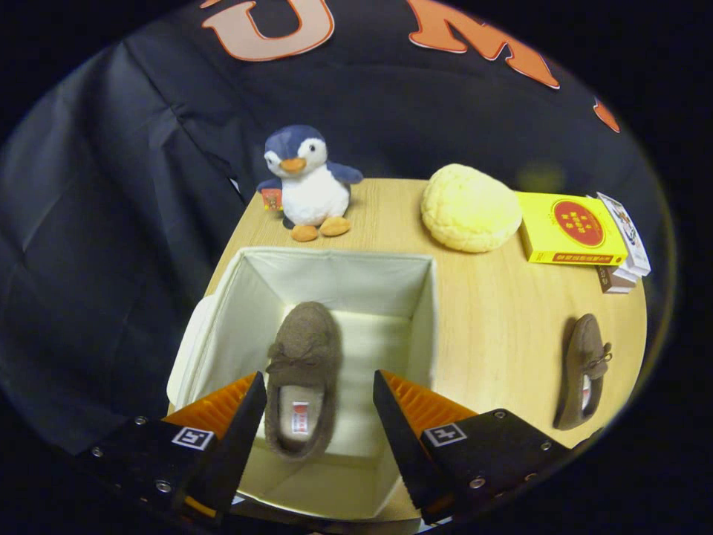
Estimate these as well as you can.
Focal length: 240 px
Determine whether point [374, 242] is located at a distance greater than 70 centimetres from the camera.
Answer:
no
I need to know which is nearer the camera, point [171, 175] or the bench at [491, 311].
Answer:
bench at [491, 311]
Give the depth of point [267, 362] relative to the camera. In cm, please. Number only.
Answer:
28.9
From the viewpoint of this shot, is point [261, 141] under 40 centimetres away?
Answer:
no
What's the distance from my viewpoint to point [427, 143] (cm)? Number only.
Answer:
51.3
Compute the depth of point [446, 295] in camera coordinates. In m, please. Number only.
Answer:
0.364
